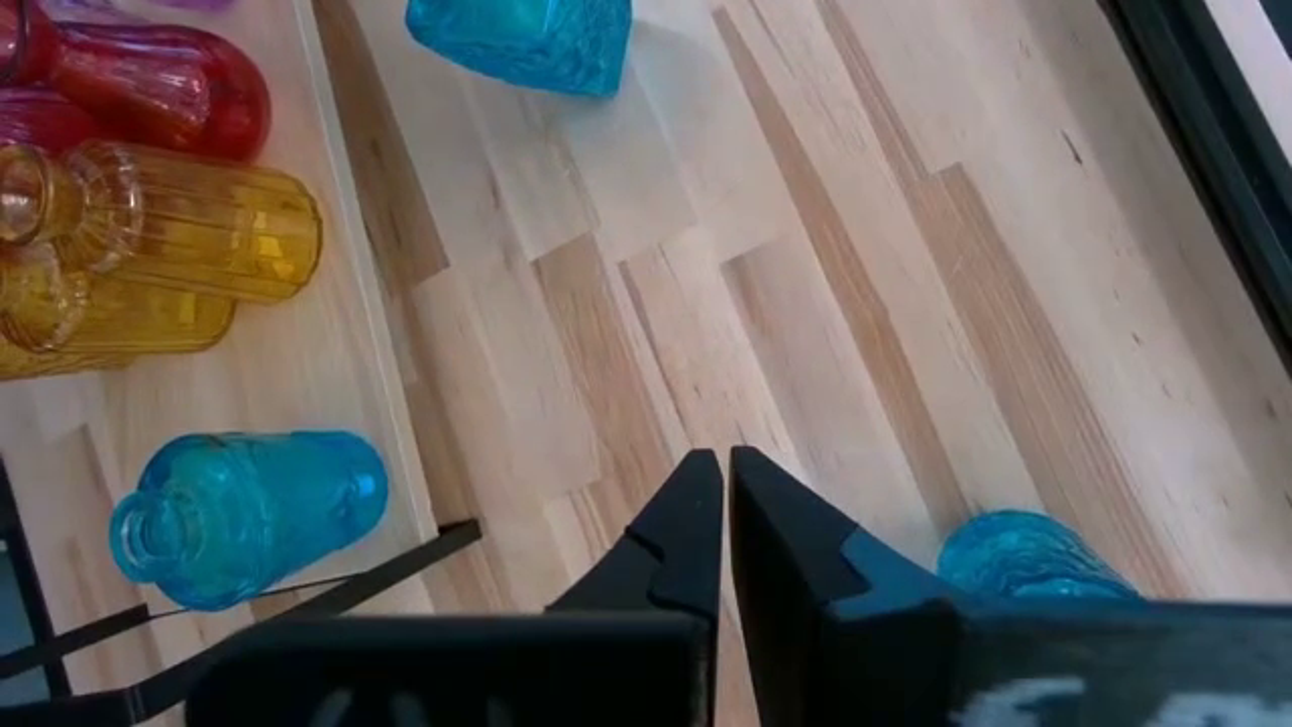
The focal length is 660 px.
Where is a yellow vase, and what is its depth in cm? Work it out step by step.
Location: (164, 219)
Opposite edges: (146, 281), (168, 151)
Size in the image = sqrt((168 - 146)^2 + (281 - 151)^2) = 132 px
True size ≈ 5.3 cm
Distance from the camera = focal length * true size / size in the image = 660 * 5.3 / 132 = 26.5 cm
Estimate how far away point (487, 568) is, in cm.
35.9
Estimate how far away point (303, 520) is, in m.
0.267
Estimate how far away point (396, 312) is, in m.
0.372
